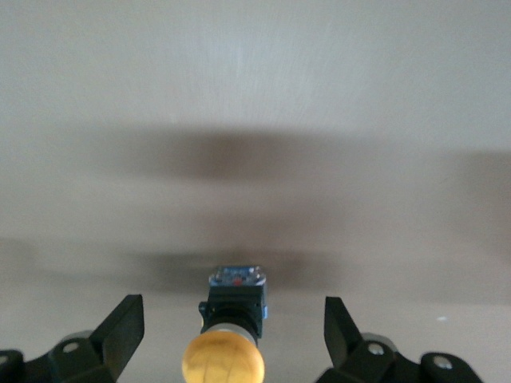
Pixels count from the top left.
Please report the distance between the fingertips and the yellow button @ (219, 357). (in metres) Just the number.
0.033
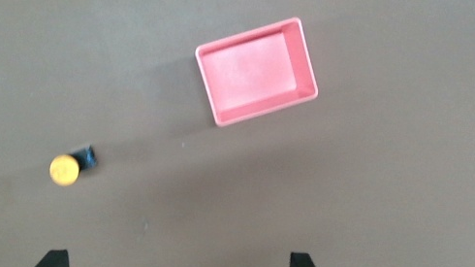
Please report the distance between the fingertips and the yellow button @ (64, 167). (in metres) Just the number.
0.374
